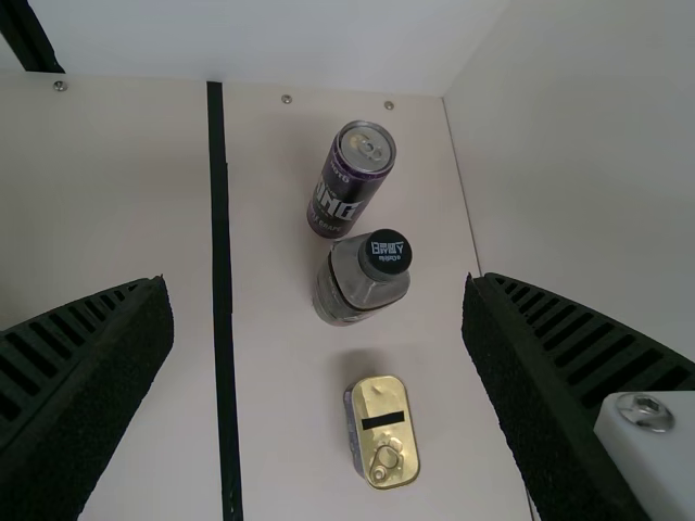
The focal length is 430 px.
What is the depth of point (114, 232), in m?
0.441
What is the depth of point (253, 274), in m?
0.464
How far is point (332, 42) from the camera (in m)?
0.493
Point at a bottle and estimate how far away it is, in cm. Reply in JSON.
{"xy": [363, 277], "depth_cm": 34.2}
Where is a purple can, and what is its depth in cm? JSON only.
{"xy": [361, 157], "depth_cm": 36.8}
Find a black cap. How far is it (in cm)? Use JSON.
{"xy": [387, 249], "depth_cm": 33.0}
